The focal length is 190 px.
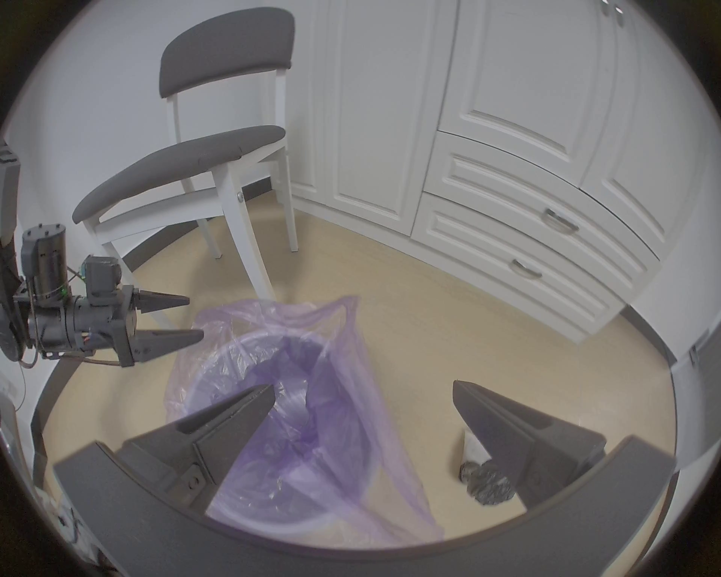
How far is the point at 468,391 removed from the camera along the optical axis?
0.076 m

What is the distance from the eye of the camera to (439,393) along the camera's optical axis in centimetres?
40.7

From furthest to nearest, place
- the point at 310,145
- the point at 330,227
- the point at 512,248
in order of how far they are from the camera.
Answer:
the point at 330,227 > the point at 310,145 > the point at 512,248

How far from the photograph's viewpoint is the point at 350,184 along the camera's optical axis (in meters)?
0.675

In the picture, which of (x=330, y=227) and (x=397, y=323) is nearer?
(x=397, y=323)

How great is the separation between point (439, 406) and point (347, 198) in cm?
75.1

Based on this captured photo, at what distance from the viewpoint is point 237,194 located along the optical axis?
0.209 m

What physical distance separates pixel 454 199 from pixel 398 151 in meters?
0.219

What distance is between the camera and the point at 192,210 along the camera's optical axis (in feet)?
0.670

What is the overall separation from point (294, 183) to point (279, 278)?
505 mm

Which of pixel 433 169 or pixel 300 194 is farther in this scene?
pixel 300 194

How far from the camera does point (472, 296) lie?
62.0 centimetres

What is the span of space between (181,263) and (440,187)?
3.370 feet

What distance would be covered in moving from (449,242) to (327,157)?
547 millimetres

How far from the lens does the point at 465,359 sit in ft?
1.527

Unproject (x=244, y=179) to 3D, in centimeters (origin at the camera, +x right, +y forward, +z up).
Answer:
(-68.0, 95.4, 64.6)

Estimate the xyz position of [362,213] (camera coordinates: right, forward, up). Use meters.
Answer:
(0.010, 0.732, 0.297)

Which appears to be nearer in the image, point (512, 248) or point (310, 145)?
point (512, 248)

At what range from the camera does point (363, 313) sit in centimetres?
55.4

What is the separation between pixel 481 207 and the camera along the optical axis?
0.468 m

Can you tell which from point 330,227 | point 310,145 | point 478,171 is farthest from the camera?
point 330,227

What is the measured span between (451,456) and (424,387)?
0.169 metres

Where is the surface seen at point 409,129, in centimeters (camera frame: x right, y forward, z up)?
(14.1, 44.3, 44.9)
